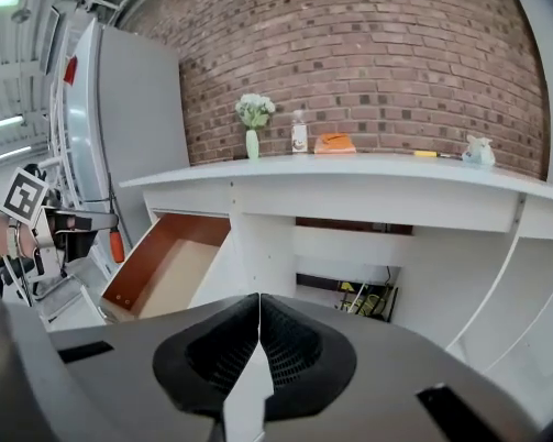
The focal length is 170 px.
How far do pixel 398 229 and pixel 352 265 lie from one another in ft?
0.932

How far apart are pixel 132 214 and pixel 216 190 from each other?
1.988 ft

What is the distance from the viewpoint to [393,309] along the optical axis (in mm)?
617

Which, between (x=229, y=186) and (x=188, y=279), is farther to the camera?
(x=188, y=279)

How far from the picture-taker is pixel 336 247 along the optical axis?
0.693 m

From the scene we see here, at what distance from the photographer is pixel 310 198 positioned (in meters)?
0.246

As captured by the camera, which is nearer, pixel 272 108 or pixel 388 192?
pixel 388 192

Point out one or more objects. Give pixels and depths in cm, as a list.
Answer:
- drawer [168,266]: 42.3 cm
- bottle [300,133]: 62.4 cm

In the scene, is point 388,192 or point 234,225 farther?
point 234,225

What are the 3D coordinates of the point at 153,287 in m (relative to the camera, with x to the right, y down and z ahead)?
(-0.340, 0.190, 0.380)

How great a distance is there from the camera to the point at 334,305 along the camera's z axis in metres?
0.814

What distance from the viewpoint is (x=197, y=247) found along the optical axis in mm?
453

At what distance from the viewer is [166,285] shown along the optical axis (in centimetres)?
37.9

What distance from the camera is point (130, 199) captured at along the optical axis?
0.572 m

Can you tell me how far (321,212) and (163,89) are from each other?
1015 millimetres

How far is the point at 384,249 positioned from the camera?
0.621 m

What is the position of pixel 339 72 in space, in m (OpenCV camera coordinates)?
(0.276, -0.621, 0.541)

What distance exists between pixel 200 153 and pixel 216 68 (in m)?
0.504
